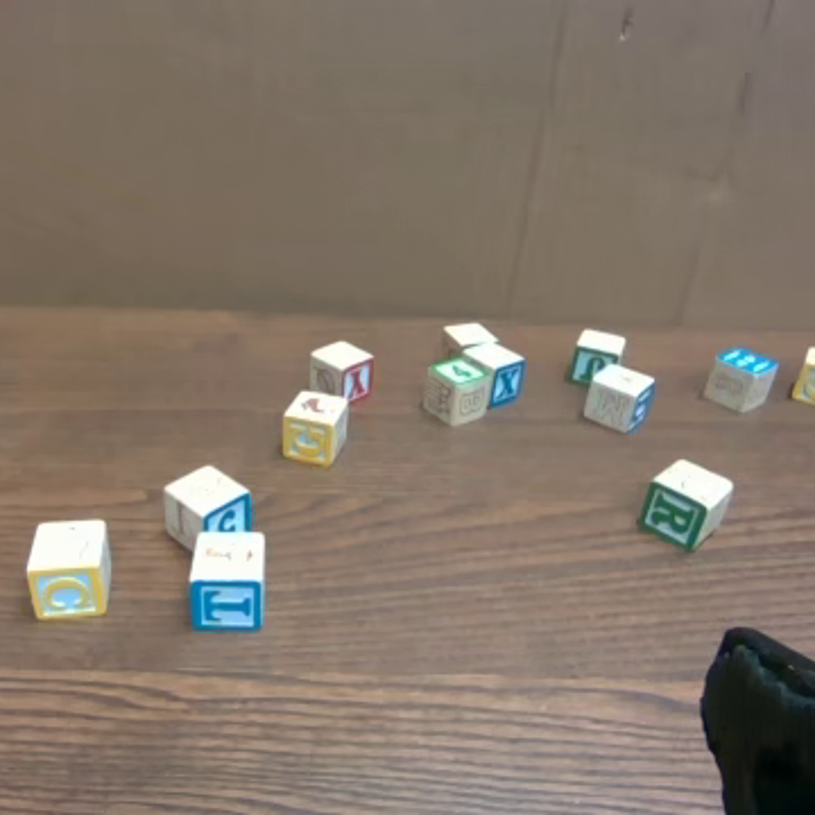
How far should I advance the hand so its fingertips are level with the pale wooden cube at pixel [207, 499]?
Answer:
Estimated 22.2 centimeters.
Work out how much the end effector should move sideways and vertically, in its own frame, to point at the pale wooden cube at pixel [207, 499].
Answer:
Shift 5.0 centimeters left and 11.8 centimeters down.
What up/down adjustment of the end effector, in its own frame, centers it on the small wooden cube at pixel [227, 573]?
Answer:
It's 12.4 centimeters down in the gripper's frame.
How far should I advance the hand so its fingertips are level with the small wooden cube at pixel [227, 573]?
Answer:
Estimated 17.3 centimeters.
